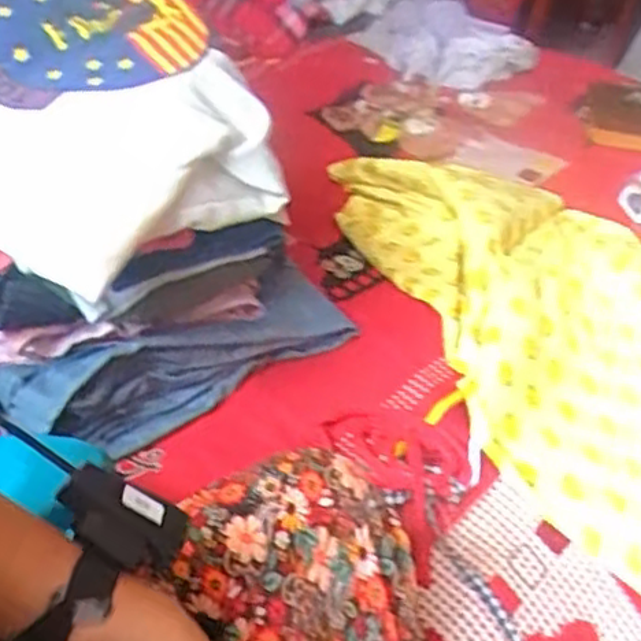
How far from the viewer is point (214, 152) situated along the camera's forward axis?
683 mm

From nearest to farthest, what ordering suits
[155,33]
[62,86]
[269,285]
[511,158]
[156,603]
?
[156,603], [62,86], [155,33], [269,285], [511,158]

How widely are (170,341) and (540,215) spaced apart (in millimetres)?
550

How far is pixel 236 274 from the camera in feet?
2.67

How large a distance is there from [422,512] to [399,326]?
26.8 centimetres

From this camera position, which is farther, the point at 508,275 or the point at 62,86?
the point at 508,275

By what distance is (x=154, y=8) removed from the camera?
780mm

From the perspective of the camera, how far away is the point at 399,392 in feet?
2.67

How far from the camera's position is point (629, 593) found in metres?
0.71

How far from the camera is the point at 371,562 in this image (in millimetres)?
522

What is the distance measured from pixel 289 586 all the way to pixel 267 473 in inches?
3.13

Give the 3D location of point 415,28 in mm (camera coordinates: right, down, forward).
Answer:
(172, -532, 1523)

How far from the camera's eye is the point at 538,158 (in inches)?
48.52

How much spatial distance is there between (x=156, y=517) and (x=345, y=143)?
1.02 meters

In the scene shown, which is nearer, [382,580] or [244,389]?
[382,580]

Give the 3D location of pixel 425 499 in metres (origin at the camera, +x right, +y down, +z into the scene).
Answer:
(0.090, 0.155, 0.717)

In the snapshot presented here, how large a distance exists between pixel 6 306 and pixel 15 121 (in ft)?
0.53

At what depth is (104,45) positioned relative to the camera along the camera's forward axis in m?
0.73

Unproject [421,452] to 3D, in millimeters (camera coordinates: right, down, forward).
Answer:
(92, 122, 763)

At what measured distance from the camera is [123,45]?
73.6 centimetres

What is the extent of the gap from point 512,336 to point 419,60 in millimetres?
787

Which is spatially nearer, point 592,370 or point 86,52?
point 86,52

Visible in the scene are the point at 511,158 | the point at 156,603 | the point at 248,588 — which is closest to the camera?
the point at 156,603
